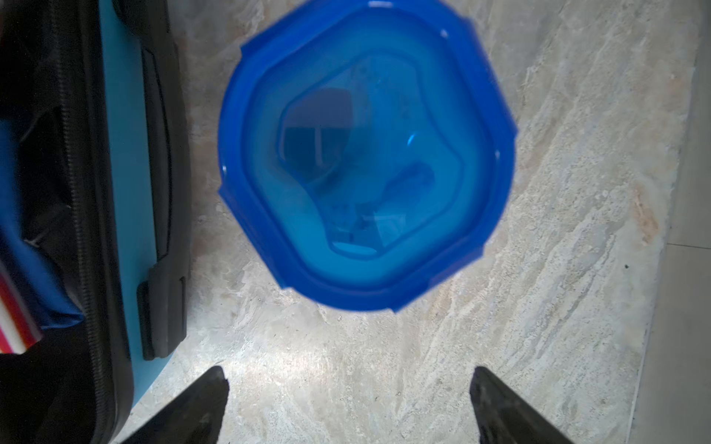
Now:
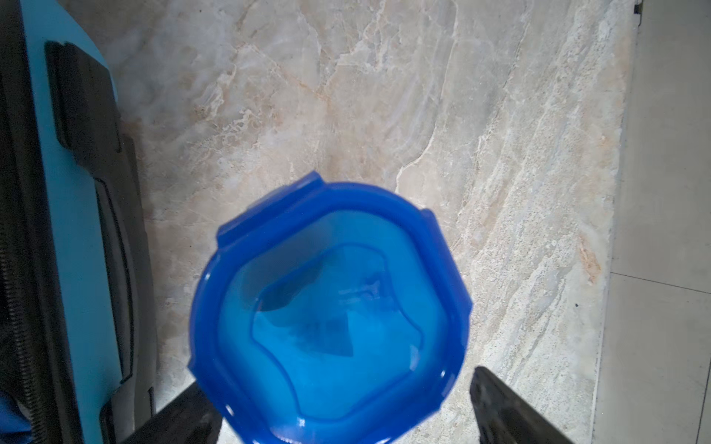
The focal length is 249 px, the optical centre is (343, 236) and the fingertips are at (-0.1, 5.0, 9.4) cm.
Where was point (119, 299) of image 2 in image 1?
[159, 176]
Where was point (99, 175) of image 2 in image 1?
[148, 46]
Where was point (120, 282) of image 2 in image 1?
[161, 157]
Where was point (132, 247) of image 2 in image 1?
[174, 127]
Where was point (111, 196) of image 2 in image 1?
[158, 68]
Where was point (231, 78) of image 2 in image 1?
out of view
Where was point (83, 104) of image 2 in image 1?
out of view
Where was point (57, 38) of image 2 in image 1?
out of view
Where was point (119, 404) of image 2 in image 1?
[155, 283]
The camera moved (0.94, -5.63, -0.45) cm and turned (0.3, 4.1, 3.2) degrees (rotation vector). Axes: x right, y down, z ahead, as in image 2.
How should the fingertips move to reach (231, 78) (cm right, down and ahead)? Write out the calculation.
Match in image 1: out of view, so can't triangulate
Depth ≈ 19.4 cm
Right of the camera ≈ -8.8 cm
Down from the camera ≈ -11.6 cm
From the fingertips = (right, down, depth) − fingertips = (-8.8, -11.6, 19.4) − (-0.1, 5.0, 9.4) = (-8.7, -16.6, 10.0) cm
Between the fingers? no
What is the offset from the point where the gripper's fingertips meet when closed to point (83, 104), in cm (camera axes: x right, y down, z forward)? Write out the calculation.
Match in image 1: out of view, so can't triangulate
Depth ≈ 12.4 cm
Right of the camera ≈ -12.9 cm
Down from the camera ≈ -6.3 cm
From the fingertips = (right, down, depth) − fingertips = (-12.9, -6.3, 12.4) − (-0.1, 5.0, 9.4) = (-12.8, -11.3, 3.0) cm
Between the fingers? no
